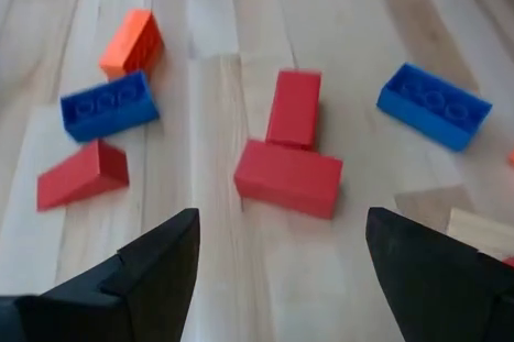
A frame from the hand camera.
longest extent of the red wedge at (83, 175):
6.5 cm
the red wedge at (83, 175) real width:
3.0 cm
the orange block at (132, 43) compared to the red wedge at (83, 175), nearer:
The red wedge
